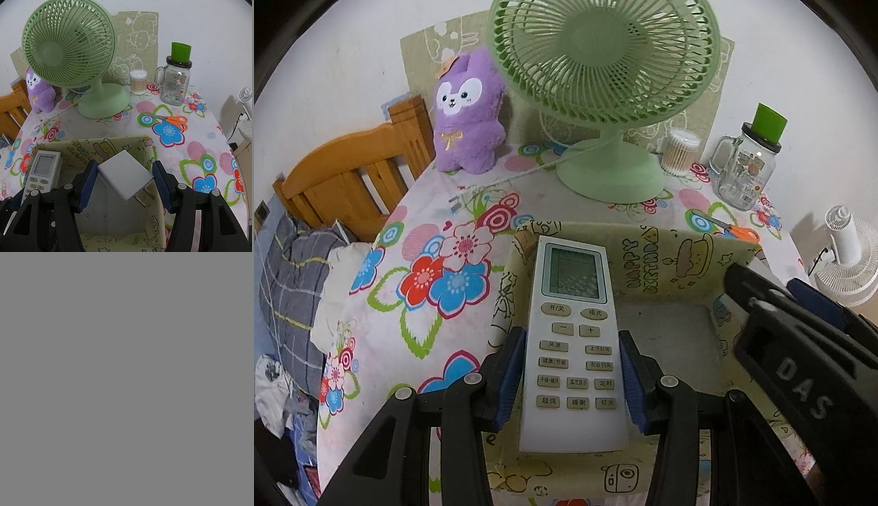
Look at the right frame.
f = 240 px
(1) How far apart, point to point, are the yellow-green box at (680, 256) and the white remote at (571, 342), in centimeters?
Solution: 11.3
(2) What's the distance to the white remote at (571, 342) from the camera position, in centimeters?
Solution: 10.2
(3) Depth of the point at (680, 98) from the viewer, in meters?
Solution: 0.164
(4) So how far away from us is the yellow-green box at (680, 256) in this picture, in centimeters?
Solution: 16.7
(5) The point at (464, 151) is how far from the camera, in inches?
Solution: 12.5
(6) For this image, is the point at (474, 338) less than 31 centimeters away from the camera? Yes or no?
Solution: yes
